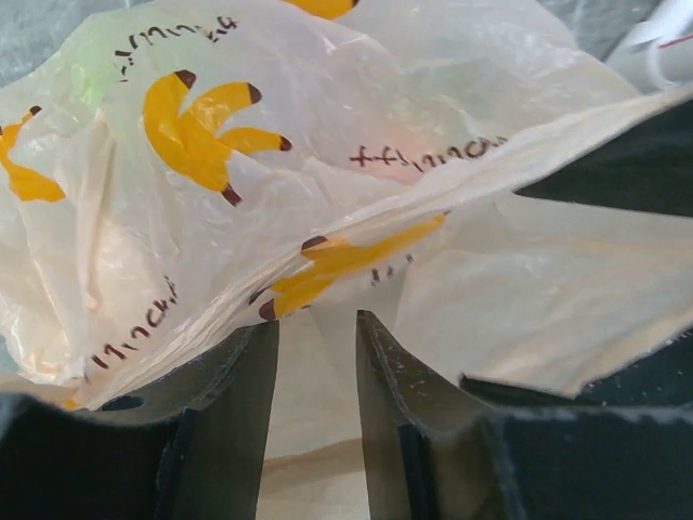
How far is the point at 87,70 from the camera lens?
0.589ft

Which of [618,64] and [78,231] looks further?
[618,64]

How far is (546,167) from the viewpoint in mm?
131

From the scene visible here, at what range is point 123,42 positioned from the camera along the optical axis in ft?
0.584

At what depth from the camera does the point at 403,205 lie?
0.116m

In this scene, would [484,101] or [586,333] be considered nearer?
[484,101]

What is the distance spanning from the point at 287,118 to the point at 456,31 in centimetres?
10.0

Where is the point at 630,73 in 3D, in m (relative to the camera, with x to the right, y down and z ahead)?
(0.184, -0.121, 0.306)

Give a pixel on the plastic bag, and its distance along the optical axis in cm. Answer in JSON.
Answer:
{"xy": [204, 217], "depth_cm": 16.9}

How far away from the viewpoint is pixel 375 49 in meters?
0.220

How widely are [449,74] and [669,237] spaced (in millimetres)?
215

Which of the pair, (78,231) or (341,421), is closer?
(78,231)

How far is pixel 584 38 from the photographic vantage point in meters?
0.331

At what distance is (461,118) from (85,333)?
182mm

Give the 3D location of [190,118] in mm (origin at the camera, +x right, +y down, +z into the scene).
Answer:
(-58, -52, 172)

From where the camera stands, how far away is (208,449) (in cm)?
6.4

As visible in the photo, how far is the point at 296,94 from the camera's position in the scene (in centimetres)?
19.4

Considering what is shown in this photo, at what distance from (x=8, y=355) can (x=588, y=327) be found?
359mm
